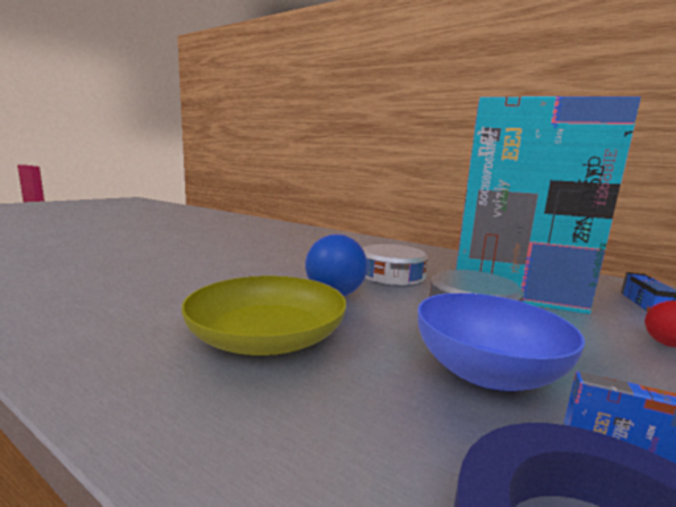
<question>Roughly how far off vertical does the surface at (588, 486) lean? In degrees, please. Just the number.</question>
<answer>0</answer>
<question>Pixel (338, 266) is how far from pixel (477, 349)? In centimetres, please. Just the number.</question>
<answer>17</answer>
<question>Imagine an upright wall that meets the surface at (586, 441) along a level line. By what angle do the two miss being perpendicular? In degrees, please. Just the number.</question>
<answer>0</answer>
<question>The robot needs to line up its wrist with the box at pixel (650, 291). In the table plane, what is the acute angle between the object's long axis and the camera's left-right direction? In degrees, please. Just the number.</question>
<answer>74</answer>
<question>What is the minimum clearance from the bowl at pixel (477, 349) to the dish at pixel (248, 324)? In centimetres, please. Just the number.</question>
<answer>6</answer>
